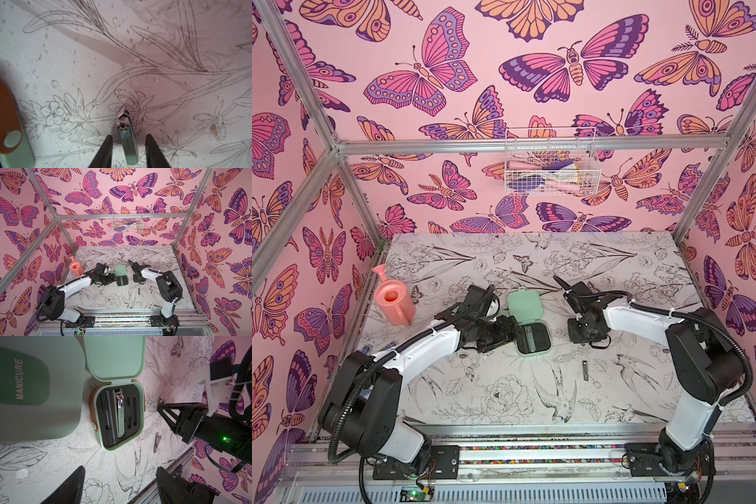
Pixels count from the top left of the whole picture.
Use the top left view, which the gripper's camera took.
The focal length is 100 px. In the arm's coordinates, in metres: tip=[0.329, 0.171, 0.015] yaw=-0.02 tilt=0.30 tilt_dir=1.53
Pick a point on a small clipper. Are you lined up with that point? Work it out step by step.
Small clipper: at (127, 142)
Going straight down, the gripper lands at: (129, 140)
Offset right in the picture ~ -0.002 m
Offset up in the picture ~ 0.002 m
Picture right, in the arm's axes = (cos(yaw), sin(yaw)) = (cos(-0.02), sin(-0.02)) = (1.000, -0.020)
Picture up, in the arm's axes = (-sin(yaw), cos(yaw)) = (0.020, 1.000)
Move = offset right * picture right + offset up * picture up = -0.002 * (1.000, -0.020) + 0.002 * (0.020, 1.000) = (-0.002, 0.002) m
Goal = tip + move = (0.329, 0.171) + (-0.002, 0.002) = (0.327, 0.173) m
Length of the move = sqrt((-0.002)**2 + 0.002**2) = 0.003 m
Lined up (within 0.02 m)? 0.003 < 0.02, so yes
